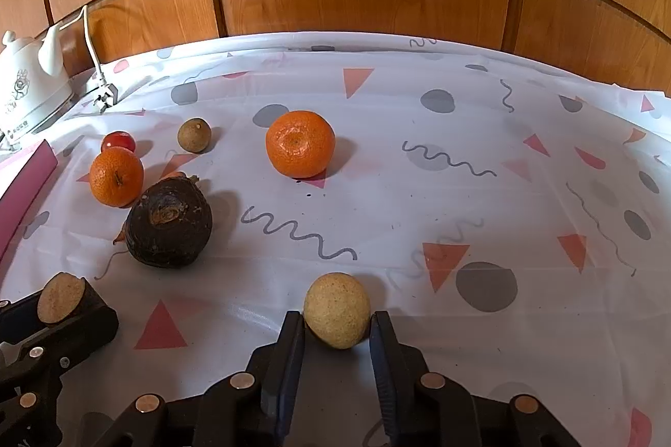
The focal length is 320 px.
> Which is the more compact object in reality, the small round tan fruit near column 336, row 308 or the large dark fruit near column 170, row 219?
the small round tan fruit
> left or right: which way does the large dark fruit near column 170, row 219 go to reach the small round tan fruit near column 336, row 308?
right
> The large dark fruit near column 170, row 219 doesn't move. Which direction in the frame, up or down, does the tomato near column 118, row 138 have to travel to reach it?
down
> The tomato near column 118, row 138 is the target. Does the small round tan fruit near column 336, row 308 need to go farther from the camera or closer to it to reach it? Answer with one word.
farther
